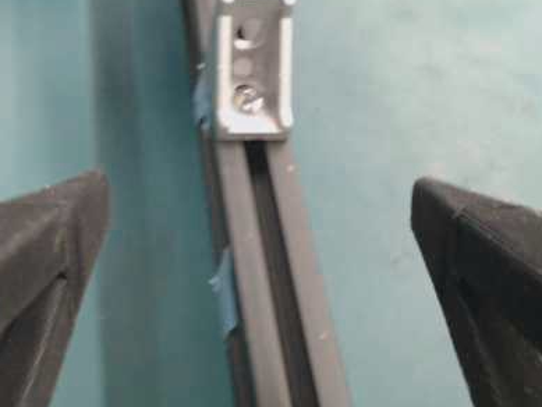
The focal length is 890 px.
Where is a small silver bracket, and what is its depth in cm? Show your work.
Position in the image: (251, 64)
Edges: (211, 62), (291, 64)
Size in the image = √((291 - 211)² + (64 - 62)²) = 80 px
Real size ≈ 2.1 cm
Distance = focal length · real size / size in the image = 890 · 2.1 / 80 = 23.4 cm
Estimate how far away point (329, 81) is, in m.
0.297
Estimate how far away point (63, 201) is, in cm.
14.1
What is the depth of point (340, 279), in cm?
24.2
